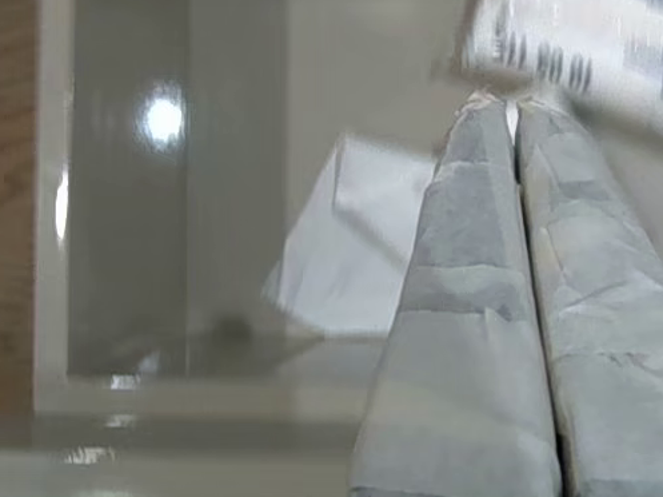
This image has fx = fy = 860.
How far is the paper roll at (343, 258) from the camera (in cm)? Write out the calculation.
True span: about 11.5 cm
Opposite edges: (320, 333), (379, 142)
Span in the image = sqrt((379 - 320)^2 + (333 - 142)^2) = 200 px
Depth = focal length * true span / span in the image = 860 * 11.5 / 200 = 49.5 cm
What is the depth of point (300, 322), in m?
0.506
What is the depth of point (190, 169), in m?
0.517
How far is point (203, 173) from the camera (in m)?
0.517
